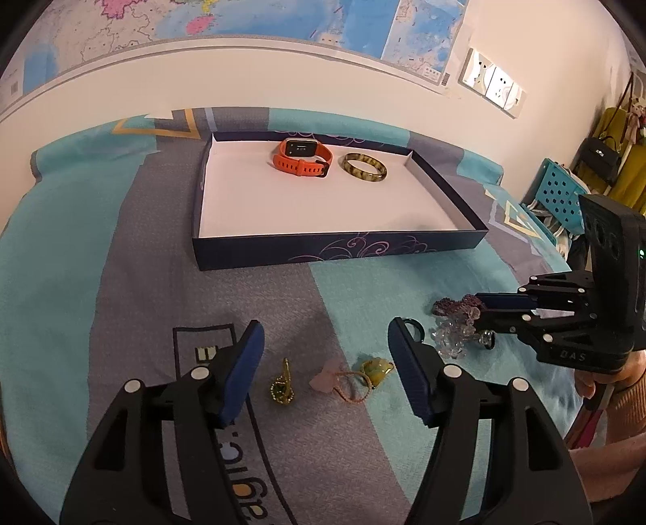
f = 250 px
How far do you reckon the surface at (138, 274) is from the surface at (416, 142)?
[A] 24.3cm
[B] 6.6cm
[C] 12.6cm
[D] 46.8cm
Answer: [D]
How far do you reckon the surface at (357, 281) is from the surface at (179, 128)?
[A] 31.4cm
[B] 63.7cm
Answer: [A]
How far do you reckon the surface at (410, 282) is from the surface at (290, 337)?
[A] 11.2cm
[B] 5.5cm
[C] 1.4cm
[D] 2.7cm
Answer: [A]
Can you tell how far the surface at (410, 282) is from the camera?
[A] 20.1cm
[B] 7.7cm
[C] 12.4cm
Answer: [A]
